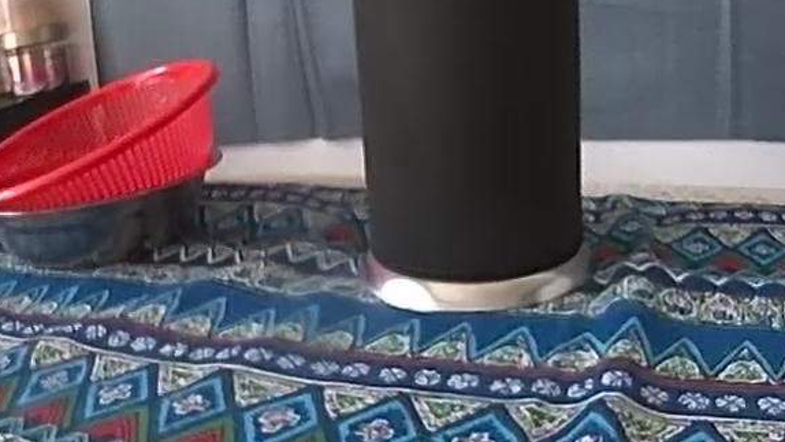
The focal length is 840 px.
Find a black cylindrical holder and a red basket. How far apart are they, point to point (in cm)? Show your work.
Black cylindrical holder: at (462, 29), depth ≈ 34.8 cm
Red basket: at (144, 134), depth ≈ 41.5 cm
Difference in the image plane ≈ 17.1 cm
Depth difference = 41.5 - 34.8 = 6.7 cm
Total distance = √(difference in the image plane² + depth difference²) = √(17.1² + 6.7²) = 18.4 cm
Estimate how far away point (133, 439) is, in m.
0.277
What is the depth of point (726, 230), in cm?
46.1
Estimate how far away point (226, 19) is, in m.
0.700
